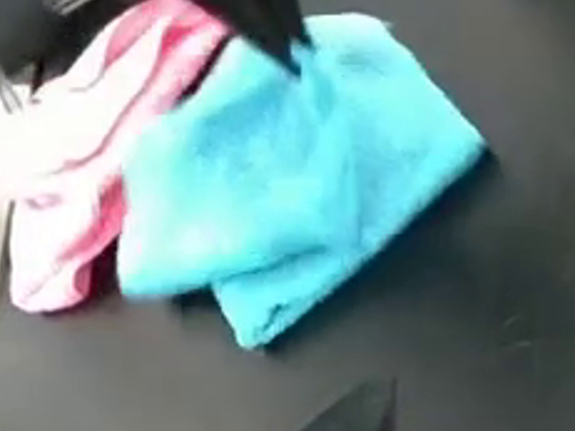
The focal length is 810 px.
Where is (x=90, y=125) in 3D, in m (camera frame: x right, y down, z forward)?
(-0.105, -0.048, 0.472)

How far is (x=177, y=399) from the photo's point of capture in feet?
1.27

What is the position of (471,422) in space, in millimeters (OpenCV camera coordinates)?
(69, 78, 292)

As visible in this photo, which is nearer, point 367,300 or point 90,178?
point 367,300

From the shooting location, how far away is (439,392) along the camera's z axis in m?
0.31

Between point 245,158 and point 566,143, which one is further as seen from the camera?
point 245,158

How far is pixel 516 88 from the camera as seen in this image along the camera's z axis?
0.36 meters

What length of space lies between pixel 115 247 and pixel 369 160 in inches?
6.72

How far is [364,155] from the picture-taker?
1.200 ft

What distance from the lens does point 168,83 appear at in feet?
1.57

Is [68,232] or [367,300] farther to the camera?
[68,232]

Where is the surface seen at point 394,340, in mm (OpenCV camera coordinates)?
(45, 52, 332)

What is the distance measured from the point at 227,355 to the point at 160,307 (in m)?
0.06

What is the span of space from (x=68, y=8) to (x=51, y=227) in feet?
0.73

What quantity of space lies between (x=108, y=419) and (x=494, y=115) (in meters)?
0.24

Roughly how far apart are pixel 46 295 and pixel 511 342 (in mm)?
266

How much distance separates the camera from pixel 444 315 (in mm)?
323

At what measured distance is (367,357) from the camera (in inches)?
13.21

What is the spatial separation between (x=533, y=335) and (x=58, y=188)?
278mm

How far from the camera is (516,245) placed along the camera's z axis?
317 millimetres

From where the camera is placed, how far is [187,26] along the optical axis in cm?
49.4
